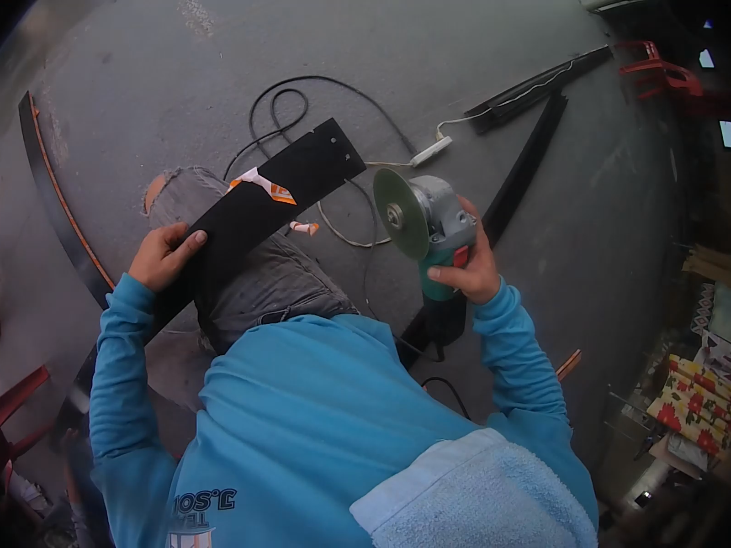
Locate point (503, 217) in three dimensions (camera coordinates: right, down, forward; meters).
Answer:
(0.488, -0.200, 0.892)

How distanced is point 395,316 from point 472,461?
69.1 centimetres

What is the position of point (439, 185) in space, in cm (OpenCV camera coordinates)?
(7.3, -8.7, 26.0)

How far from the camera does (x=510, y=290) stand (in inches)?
13.13

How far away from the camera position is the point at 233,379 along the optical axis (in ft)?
0.837

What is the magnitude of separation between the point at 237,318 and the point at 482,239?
1.175 feet

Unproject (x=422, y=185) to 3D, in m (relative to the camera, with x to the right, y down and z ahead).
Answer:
(0.056, -0.087, 0.262)

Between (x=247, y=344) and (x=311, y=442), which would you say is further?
(x=247, y=344)

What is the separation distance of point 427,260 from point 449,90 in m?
0.739

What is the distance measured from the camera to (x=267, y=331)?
1.108 ft

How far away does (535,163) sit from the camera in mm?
877

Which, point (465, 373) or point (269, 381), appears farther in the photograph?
point (465, 373)

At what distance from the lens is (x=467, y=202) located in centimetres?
31.2

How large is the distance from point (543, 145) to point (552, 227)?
33.7 cm

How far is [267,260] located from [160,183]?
229mm

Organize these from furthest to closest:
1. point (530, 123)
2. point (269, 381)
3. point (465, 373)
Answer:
point (530, 123), point (465, 373), point (269, 381)

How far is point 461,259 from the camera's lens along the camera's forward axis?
303 millimetres

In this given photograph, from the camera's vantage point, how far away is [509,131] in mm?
817

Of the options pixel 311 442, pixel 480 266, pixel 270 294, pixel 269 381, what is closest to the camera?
pixel 311 442

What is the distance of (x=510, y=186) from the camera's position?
34.32 inches

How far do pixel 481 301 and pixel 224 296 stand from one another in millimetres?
350

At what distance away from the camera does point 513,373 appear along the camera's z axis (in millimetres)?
325

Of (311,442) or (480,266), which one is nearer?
(311,442)
